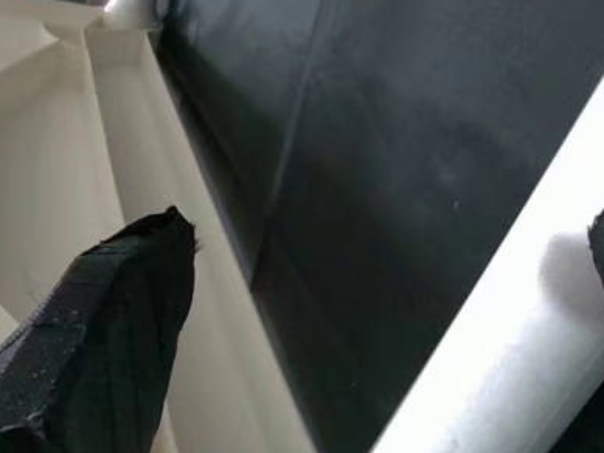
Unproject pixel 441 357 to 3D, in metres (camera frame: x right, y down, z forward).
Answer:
(0.029, 0.027, 0.130)

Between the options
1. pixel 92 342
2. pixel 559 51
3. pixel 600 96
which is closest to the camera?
pixel 92 342

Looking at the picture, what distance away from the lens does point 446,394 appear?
0.430 ft

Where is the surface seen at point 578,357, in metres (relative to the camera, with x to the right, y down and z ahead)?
(0.049, 0.023, 0.111)

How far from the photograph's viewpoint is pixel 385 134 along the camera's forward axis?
0.741 feet

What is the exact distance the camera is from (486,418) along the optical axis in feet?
0.42

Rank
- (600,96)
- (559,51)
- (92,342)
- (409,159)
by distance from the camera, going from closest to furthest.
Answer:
(92,342), (600,96), (559,51), (409,159)

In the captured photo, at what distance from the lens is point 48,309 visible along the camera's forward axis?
0.07 m

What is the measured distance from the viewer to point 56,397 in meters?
0.07

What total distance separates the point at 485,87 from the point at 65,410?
14.7cm

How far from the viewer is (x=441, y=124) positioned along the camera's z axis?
0.20m

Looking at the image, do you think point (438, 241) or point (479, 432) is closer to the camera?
point (479, 432)

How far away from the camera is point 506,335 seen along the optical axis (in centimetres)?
11.5

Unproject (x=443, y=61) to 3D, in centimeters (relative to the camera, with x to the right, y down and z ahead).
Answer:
(4.6, -5.3, 19.5)

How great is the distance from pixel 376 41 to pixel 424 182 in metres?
0.07

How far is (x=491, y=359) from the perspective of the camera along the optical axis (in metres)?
0.12

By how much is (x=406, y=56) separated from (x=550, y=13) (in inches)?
2.72

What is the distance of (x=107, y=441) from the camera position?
0.08m

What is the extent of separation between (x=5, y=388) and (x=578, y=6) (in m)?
0.14

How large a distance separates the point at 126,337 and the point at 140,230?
0.02m

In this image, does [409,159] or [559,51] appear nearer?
[559,51]

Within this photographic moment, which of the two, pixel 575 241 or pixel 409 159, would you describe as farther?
pixel 409 159

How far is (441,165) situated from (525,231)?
84 mm
